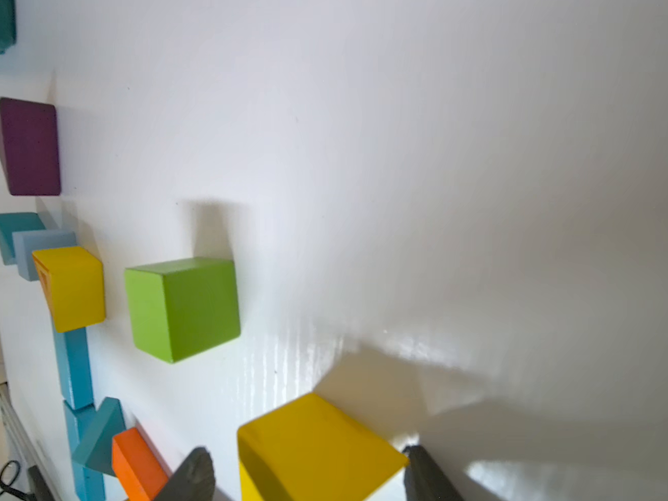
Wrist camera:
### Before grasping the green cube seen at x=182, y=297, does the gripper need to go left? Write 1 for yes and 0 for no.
1

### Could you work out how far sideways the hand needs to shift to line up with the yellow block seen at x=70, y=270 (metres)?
0.140 m left

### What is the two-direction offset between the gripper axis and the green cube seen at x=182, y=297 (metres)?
0.041 m left and 0.029 m up

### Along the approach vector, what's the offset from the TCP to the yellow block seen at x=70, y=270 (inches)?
roughly 4.7 in

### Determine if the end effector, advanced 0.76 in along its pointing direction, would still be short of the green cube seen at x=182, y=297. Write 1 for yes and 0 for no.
1

